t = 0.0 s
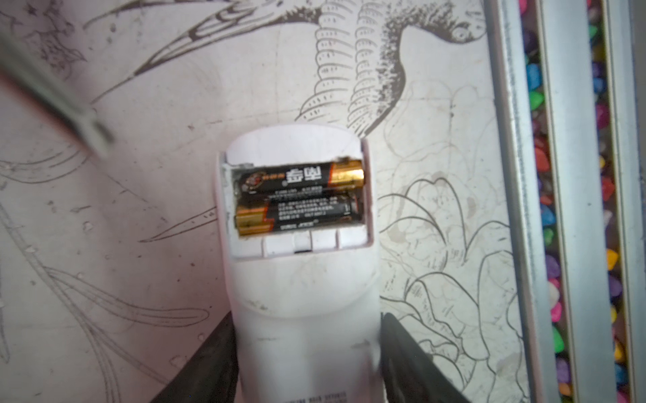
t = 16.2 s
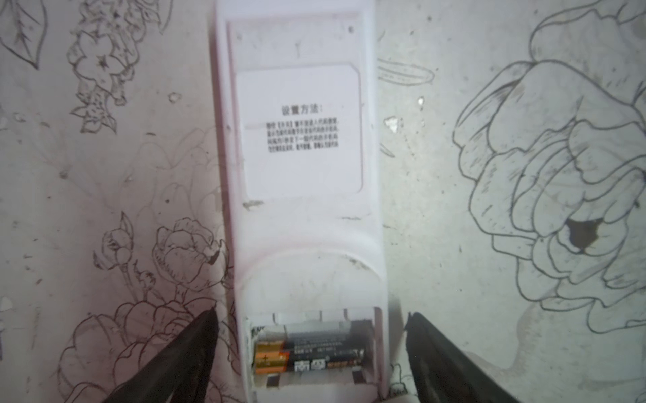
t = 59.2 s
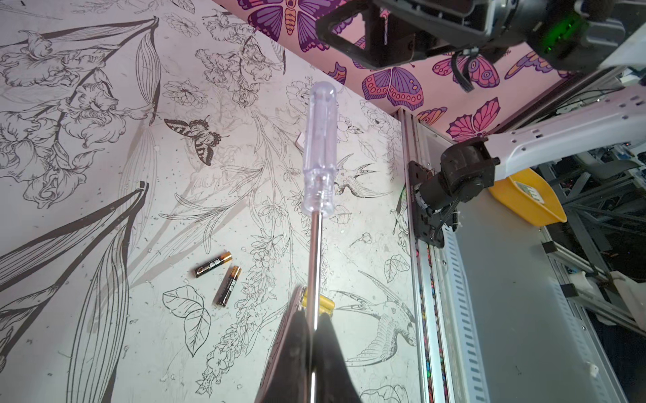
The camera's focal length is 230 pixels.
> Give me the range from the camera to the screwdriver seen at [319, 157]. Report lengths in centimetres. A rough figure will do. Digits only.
11
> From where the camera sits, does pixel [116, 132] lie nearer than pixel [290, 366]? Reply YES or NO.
NO.
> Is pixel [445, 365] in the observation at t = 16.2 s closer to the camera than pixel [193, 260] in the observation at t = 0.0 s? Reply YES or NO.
YES.
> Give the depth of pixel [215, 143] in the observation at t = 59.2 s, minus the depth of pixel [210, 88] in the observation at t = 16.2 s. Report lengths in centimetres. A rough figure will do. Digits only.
26
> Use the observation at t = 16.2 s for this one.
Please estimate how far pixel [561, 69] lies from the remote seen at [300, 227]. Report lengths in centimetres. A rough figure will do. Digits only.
12
